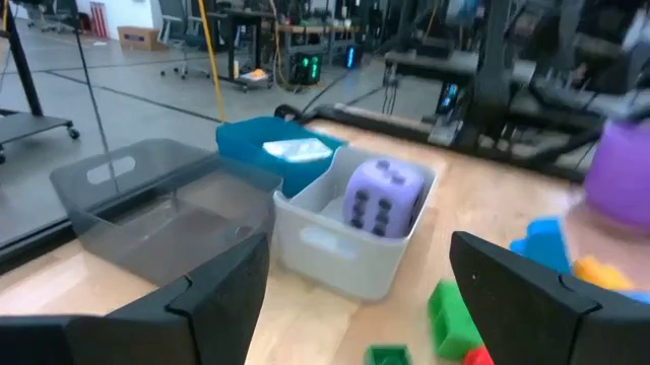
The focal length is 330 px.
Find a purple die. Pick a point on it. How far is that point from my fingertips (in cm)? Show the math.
Where the fingertips would meet: pixel (358, 243), depth ≈ 11.0 cm
Purple die: pixel (387, 183), depth ≈ 37.3 cm
Forward = object depth - fingertip depth = 37.3 - 11.0 = 26.3 cm
Right of the fingertips ≈ 5.7 cm
Down from the fingertips ≈ -2.2 cm
Straight-line distance = √(forward² + right² + down²) = √(26.3² + 5.7² + (-2.2)²) = 27.0 cm
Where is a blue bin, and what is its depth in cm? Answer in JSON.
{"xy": [249, 151], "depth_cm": 47.2}
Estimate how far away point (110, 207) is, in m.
0.38
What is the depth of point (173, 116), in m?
3.24
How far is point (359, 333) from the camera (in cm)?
29.2
